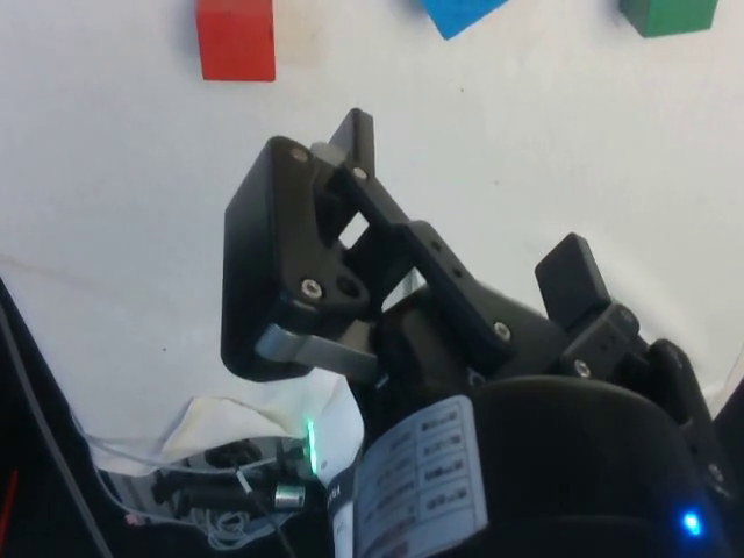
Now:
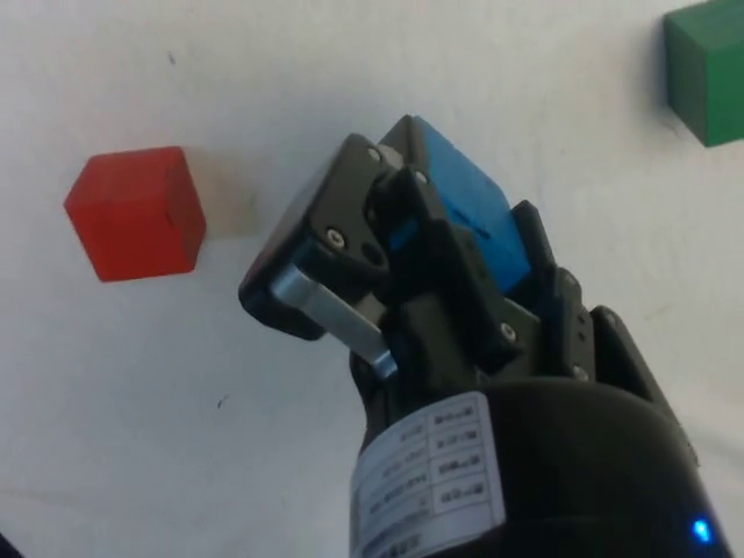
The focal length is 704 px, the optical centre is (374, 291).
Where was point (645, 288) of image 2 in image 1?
[576, 149]
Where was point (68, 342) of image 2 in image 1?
[132, 137]
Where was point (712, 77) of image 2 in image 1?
out of view
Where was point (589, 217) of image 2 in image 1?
[550, 87]
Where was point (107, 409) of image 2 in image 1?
[148, 203]
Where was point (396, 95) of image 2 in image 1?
out of view
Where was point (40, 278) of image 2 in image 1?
[125, 77]
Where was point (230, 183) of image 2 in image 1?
[300, 18]
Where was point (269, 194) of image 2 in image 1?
[326, 32]
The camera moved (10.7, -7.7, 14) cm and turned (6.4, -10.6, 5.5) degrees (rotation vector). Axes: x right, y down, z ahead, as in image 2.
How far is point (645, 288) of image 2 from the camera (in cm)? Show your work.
Match in image 1: (576, 149)
Lens distortion: small
Without the rotation = (576, 149) rotated by (-6.4, 10.6, -5.5) degrees = (709, 196)
Disparity in y = 196 - 288 = -92 px
Pixels from centre = 196 - 291 = -95 px
Depth = (focal length · move down - pixels from centre · move ahead) / disparity = (704 · (-7.7) - (-95) · 14) / (-92) = (-5420.8 - (-1330)) / (-92) = -4090.8 / (-92) = 44.5 cm
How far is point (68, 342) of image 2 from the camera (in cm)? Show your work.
Match in image 1: (132, 137)
Lens distortion: small
Without the rotation = (132, 137) rotated by (-6.4, 10.6, -5.5) degrees = (264, 239)
Disparity in x = 264 - 68 = 196 px
Pixels from centre = 264 - 374 = -110 px
Depth = (focal length · move right - pixels from centre · move ahead) / disparity = (704 · 10.7 - (-110) · 14) / 196 = (7532.8 - (-1540)) / 196 = 9072.8 / 196 = 46.3 cm
